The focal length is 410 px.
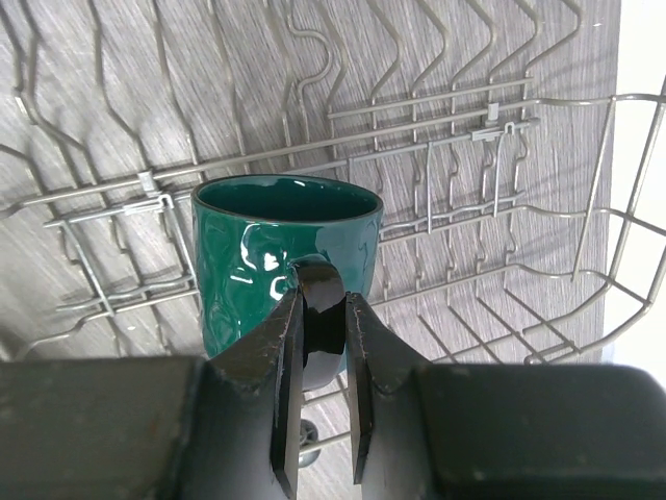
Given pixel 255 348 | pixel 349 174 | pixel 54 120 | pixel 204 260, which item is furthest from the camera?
pixel 349 174

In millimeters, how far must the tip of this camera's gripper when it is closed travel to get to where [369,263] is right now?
49

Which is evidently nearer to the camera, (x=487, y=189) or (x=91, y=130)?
(x=91, y=130)

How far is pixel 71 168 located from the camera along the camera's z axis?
0.23 meters

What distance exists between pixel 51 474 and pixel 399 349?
0.07 metres

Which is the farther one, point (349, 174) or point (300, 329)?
point (349, 174)

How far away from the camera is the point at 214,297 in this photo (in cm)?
17.8

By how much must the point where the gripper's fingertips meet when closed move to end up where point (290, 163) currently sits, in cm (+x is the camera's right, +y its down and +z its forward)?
(-2.5, -7.3, 11.1)

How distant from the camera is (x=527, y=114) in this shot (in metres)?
0.30

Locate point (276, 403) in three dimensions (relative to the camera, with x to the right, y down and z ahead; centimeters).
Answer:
(-1.0, 2.5, 6.6)

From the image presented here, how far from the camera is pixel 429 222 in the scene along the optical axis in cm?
30.6

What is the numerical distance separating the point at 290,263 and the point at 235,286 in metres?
0.03

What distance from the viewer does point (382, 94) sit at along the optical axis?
0.26 meters

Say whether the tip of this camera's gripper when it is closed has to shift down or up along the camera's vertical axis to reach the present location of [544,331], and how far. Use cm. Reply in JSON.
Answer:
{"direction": "down", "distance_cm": 7.1}

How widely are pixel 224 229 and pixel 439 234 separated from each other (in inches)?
8.25

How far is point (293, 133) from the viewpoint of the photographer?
25.8 centimetres

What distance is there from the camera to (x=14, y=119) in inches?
8.34

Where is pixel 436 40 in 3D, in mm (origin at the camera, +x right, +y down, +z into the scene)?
(64, -132, 257)

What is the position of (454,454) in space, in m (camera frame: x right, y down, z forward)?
(0.009, 0.015, 0.029)

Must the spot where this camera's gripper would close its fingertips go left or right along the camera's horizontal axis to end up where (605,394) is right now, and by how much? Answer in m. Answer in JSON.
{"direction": "right", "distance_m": 0.024}

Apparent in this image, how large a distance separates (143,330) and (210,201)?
0.460ft

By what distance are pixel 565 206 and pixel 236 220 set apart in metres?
0.32

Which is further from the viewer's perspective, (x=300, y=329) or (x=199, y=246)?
(x=199, y=246)

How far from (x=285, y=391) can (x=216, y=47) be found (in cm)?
21.0

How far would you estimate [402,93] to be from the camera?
267 mm

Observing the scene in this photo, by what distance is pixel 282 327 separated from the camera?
0.10m

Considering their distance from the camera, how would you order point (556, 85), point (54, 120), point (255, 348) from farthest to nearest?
1. point (556, 85)
2. point (54, 120)
3. point (255, 348)
